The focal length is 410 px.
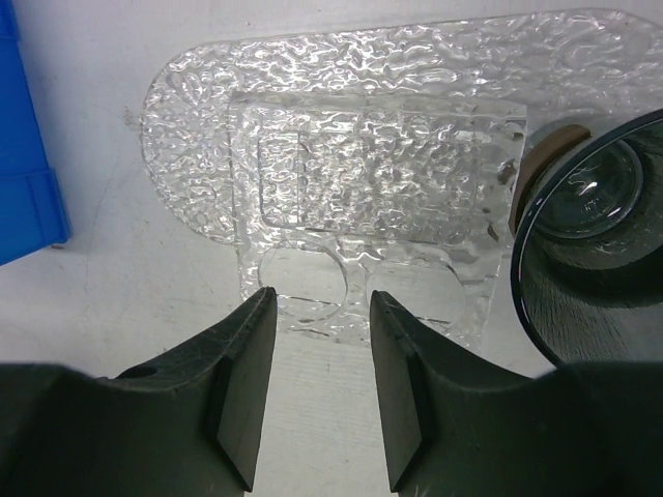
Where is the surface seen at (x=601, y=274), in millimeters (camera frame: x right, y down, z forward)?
(109, 11, 162)

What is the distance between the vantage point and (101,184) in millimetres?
276

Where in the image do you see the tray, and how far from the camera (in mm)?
(188, 115), 241 mm

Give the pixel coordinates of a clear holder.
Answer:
(383, 176)

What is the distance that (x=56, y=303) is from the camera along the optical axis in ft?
1.088

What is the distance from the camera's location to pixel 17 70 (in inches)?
9.90

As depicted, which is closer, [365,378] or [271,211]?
[271,211]

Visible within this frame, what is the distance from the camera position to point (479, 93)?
0.645ft

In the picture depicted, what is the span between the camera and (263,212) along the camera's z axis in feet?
0.823

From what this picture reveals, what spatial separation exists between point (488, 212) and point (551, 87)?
0.066 meters

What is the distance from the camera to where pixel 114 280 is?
305 mm

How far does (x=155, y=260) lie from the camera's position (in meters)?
0.287

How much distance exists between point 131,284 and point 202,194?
0.332ft

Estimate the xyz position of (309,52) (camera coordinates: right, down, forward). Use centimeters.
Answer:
(-1.0, -10.1, 21.0)

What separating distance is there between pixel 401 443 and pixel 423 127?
16.3 cm

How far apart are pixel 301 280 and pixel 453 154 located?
4.69 inches

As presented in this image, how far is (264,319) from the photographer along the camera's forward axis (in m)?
0.120

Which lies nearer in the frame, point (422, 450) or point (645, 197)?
point (422, 450)

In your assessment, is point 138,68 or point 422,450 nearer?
point 422,450
